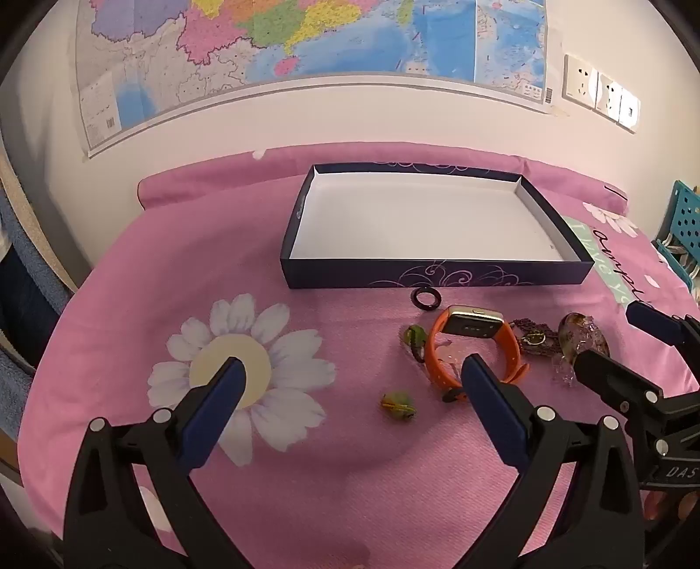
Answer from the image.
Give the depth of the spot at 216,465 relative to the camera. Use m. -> Around 0.114 meters
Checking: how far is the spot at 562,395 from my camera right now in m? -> Around 0.134 meters
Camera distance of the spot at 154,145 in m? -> Around 0.348 meters
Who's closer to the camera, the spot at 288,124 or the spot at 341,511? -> The spot at 341,511
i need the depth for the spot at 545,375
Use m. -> Around 0.147 meters
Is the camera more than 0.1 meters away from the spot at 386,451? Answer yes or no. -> Yes
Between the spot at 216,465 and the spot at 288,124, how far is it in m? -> Around 0.420 meters
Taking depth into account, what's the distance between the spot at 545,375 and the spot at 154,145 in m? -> Around 0.630 meters
